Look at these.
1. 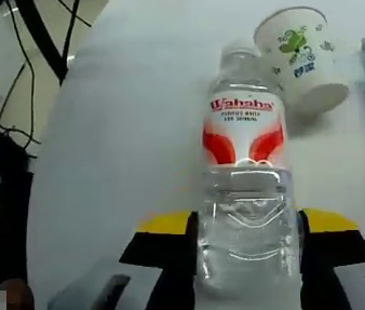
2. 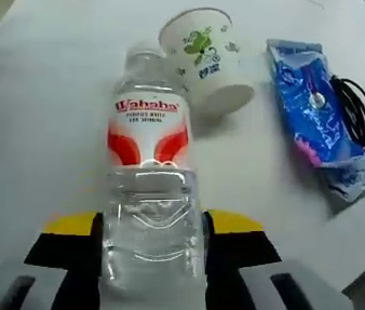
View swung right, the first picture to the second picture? Yes
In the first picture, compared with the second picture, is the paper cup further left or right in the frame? Right
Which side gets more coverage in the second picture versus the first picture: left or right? Right
